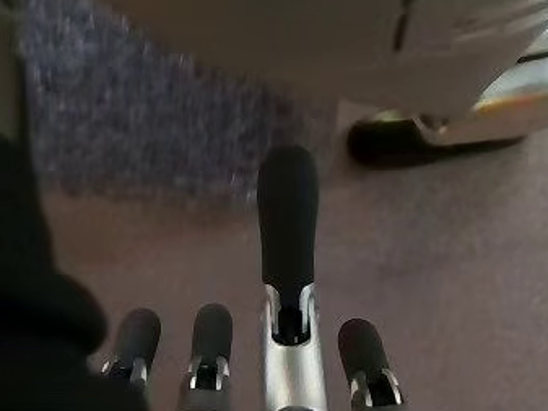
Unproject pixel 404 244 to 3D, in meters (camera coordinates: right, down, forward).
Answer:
(0.147, 0.046, 0.567)

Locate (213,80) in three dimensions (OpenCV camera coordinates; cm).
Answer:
(-3.2, -6.5, 25.8)

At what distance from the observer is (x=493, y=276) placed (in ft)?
1.775

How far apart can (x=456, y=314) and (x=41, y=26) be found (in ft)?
1.602

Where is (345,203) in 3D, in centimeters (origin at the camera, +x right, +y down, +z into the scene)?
(8.4, 0.0, 58.7)

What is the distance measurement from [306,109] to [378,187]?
1.015ft

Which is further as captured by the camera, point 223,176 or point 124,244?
point 124,244

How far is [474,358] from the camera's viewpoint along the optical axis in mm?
549

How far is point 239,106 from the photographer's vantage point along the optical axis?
0.842 feet

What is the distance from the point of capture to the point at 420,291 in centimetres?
56.3

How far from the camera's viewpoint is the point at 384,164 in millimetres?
571

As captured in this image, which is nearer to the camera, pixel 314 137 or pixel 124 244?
pixel 314 137

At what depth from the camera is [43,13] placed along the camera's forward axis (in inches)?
11.12

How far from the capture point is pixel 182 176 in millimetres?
273

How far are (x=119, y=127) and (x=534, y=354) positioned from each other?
0.490m

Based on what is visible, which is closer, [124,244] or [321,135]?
[321,135]

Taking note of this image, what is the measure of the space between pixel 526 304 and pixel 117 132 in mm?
461

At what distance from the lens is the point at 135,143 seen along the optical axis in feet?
0.913

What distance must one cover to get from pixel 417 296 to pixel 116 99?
0.417 metres

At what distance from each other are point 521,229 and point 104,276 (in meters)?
0.535

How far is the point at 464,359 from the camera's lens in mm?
551
